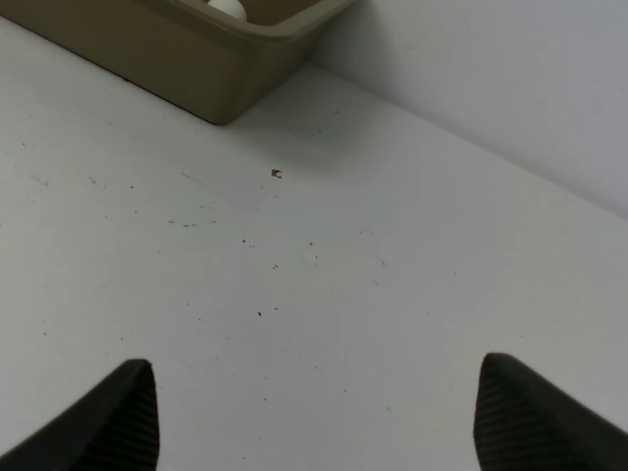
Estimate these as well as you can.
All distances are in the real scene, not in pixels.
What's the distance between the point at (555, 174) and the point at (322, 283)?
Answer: 33.0 cm
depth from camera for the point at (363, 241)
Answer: 39.9 cm
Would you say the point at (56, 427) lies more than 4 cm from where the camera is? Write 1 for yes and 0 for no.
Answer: 1
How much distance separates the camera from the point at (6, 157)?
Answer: 34.5 cm
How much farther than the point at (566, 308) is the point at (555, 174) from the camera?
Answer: 15.9 cm
